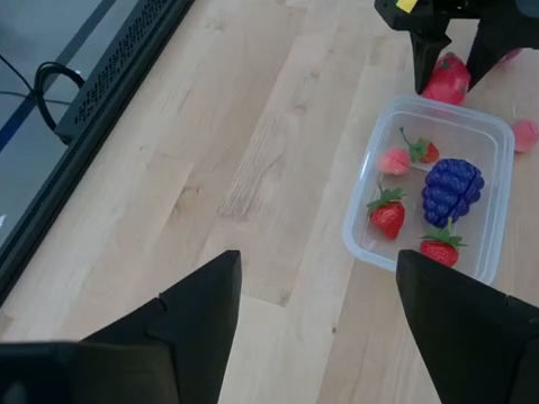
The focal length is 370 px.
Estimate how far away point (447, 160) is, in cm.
33.3
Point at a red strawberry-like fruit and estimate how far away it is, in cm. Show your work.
Location: (387, 212)
Edges: (386, 189), (386, 236)
Span in the image = 236 - 189 = 47 px
Actual span ~ 4.3 cm
Depth = focal length * actual span / span in the image = 370 * 4.3 / 47 = 33.9 cm
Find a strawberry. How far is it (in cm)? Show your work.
Location: (439, 245)
Edges: (433, 232), (455, 263)
Span in the image = sqrt((455 - 433)**2 + (263 - 232)**2) = 38 px
Actual span ~ 3.2 cm
Depth = focal length * actual span / span in the image = 370 * 3.2 / 38 = 31.2 cm
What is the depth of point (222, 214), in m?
0.368
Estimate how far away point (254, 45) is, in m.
0.463
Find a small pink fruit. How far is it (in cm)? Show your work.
Location: (527, 131)
Edges: (524, 119), (530, 151)
Span in the image = sqrt((530 - 524)**2 + (151 - 119)**2) = 33 px
Actual span ~ 3.3 cm
Depth = focal length * actual span / span in the image = 370 * 3.3 / 33 = 37.0 cm
